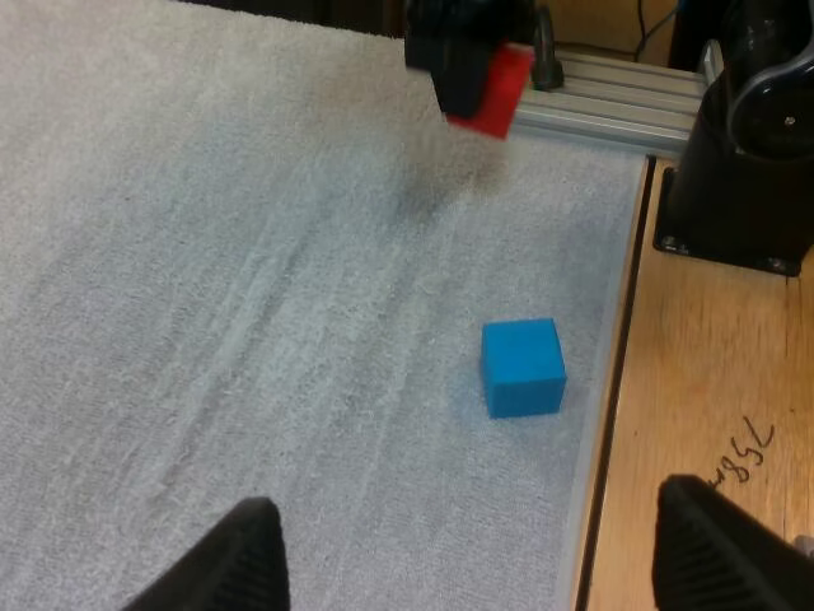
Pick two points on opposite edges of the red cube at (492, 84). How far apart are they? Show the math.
Real size ≈ 5.5 cm
Opposite edges: (476, 130), (508, 44)
Apparent size = sqrt((508 - 476)^2 + (130 - 44)^2) = 92 px
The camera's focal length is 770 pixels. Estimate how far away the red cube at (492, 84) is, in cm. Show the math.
Depth = focal length * real size / apparent size = 770 * 5.5 / 92 = 46.0 cm
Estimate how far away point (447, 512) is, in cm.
42.6
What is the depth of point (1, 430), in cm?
45.6
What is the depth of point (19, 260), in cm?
52.6
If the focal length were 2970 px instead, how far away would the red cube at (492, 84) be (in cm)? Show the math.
Depth = focal length * real size / apparent size = 2970 * 5.5 / 92 = 177.6 cm
